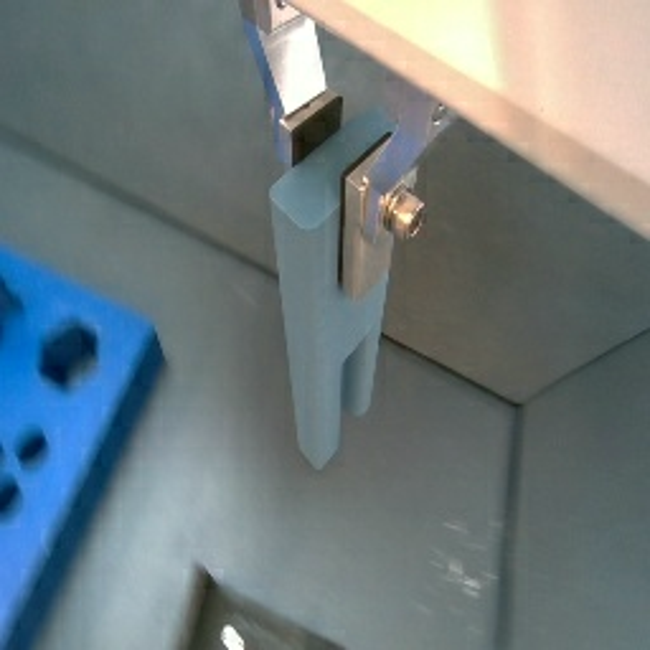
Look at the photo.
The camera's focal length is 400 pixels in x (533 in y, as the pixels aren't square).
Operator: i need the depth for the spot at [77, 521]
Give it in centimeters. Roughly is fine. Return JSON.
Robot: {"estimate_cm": 28}
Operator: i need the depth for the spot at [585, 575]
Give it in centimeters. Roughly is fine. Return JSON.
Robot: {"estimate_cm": 29}
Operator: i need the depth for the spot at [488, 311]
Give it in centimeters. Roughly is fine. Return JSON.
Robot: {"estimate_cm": 37}
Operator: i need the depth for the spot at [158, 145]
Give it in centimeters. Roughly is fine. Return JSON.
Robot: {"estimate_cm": 39}
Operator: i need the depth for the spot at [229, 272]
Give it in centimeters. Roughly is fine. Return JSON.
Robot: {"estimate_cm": 40}
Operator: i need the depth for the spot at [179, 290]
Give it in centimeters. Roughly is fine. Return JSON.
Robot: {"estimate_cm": 38}
